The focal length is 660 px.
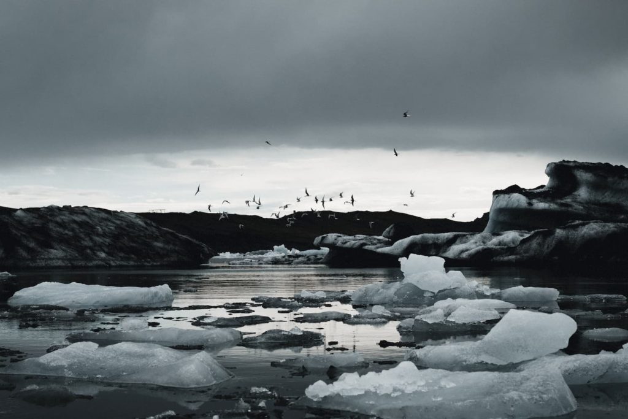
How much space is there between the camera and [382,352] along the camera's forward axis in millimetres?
9828

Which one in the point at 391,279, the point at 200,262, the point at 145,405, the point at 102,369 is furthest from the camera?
the point at 200,262

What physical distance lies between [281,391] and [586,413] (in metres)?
3.13

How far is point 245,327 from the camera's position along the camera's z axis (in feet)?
42.5

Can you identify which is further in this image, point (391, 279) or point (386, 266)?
point (386, 266)

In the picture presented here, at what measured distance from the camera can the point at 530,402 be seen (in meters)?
6.27

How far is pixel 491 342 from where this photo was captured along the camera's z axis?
8.68m

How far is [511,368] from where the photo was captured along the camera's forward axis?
8.50 metres

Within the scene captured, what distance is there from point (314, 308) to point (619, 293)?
10807mm

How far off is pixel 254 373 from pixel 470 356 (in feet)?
9.26

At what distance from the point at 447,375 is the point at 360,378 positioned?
94cm

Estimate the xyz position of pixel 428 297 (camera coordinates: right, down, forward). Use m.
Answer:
(3.28, 2.50, 18.81)

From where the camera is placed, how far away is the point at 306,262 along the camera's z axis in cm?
6569

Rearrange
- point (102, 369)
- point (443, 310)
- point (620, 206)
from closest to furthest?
point (102, 369), point (443, 310), point (620, 206)

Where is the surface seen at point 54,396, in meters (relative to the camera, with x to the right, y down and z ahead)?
(-2.78, 2.01, 7.09)

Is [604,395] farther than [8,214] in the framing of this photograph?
No

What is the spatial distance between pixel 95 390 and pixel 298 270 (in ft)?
131

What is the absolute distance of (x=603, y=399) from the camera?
7.00m

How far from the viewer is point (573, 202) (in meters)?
43.3

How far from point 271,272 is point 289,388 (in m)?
36.6

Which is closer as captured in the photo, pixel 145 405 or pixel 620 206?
pixel 145 405

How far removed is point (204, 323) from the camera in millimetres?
13211

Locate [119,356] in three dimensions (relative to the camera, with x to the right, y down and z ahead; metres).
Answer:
(-2.49, 1.88, 8.46)
